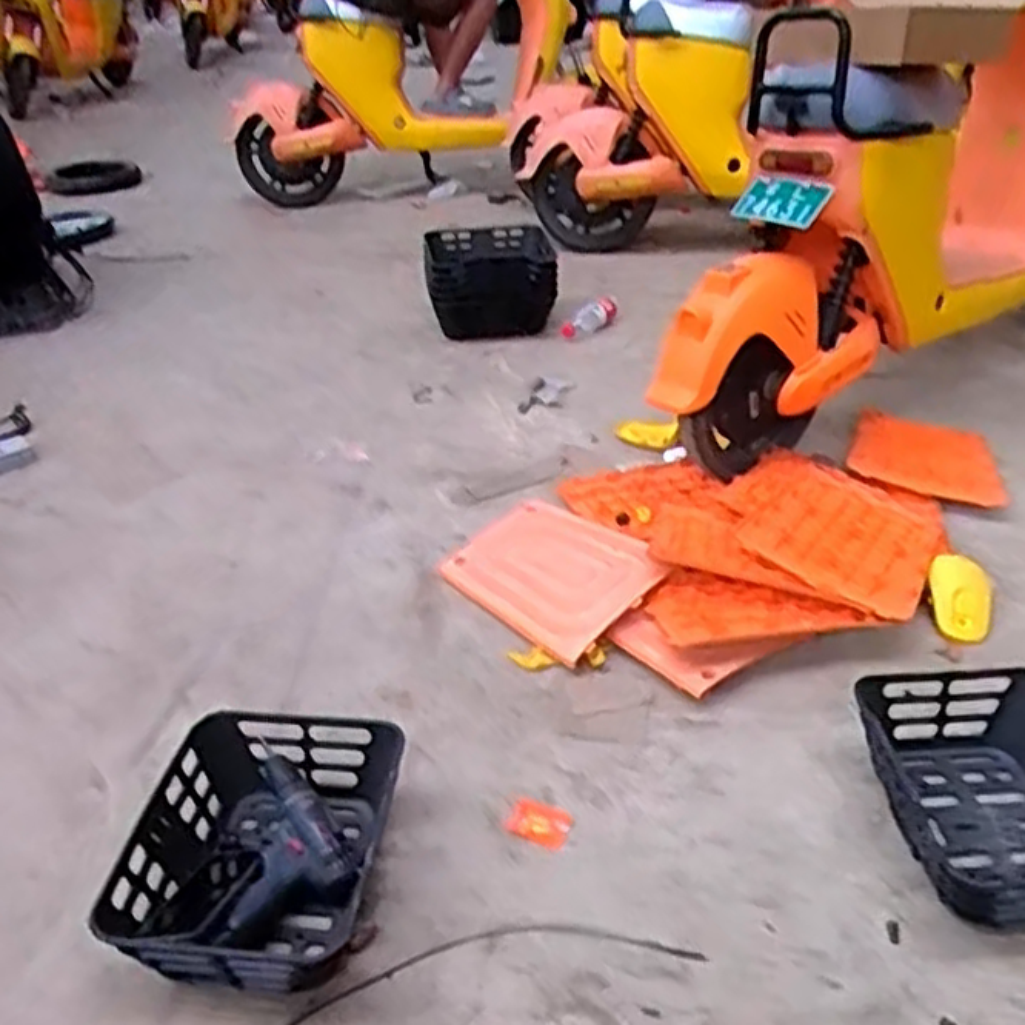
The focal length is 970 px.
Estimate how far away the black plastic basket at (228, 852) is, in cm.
112.5
